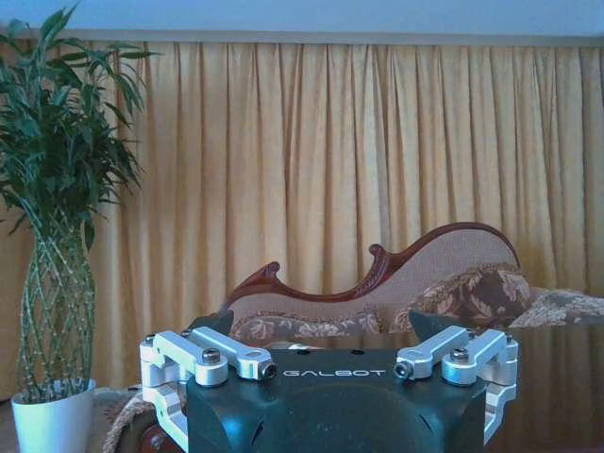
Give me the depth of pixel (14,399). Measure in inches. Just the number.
64.0
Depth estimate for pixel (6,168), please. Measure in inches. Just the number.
64.0
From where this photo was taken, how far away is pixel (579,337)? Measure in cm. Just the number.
71.3
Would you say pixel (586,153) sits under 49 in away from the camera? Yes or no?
No
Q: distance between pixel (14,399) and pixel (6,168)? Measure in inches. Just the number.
40.1
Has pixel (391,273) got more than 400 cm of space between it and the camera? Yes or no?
No
